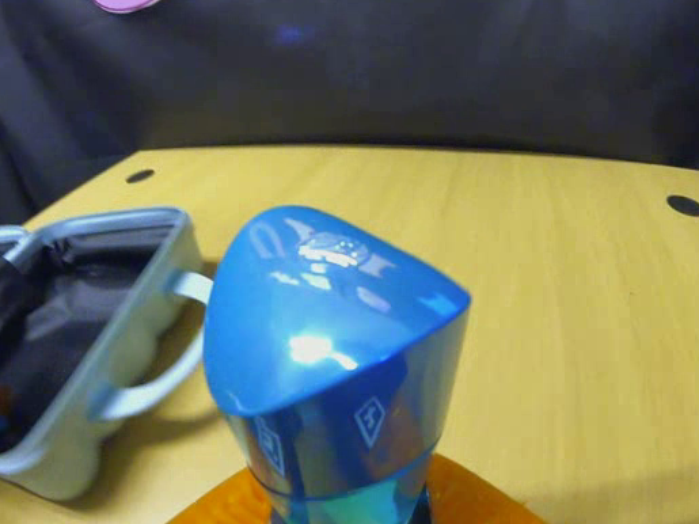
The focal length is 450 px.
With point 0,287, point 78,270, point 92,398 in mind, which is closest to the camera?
point 92,398

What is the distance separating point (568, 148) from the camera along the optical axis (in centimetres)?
58.3

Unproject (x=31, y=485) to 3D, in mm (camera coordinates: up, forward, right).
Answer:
(-159, 185, -201)

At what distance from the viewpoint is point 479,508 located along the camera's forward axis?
0.308ft

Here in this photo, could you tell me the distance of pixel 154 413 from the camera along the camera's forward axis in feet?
0.943

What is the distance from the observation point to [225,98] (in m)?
0.674

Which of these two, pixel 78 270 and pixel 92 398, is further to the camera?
pixel 78 270

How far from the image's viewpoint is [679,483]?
0.179 metres

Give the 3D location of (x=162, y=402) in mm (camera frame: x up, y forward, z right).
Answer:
(-120, 295, -142)

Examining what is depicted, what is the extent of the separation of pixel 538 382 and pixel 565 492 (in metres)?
0.095

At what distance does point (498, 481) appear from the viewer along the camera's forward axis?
0.716ft

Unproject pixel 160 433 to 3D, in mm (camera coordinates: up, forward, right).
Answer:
(-139, 271, -135)

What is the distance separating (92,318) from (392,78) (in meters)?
0.529

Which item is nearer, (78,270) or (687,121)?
(78,270)

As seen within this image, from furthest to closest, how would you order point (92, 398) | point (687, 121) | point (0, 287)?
point (687, 121)
point (0, 287)
point (92, 398)

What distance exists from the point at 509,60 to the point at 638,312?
426 mm

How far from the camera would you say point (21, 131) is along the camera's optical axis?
2.603ft

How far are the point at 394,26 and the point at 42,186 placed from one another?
3.060 feet

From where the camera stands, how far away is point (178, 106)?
703 millimetres

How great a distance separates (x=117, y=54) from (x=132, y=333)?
0.677 meters

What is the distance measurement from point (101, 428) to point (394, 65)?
1.987 feet

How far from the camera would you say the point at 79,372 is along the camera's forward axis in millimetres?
231
